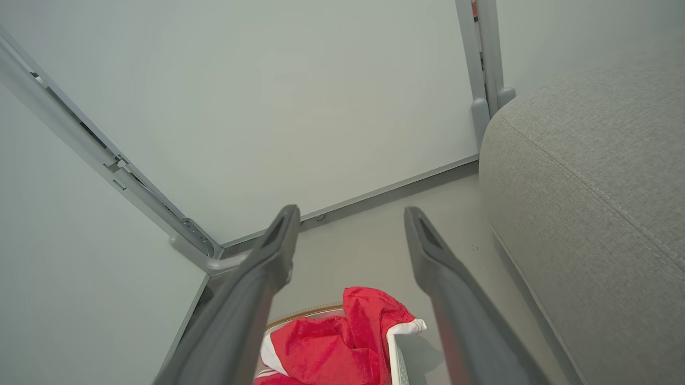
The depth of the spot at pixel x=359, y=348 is 44.5 cm.
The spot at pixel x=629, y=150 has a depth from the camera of 22.9 cm.
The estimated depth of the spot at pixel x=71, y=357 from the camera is 48.5 cm.
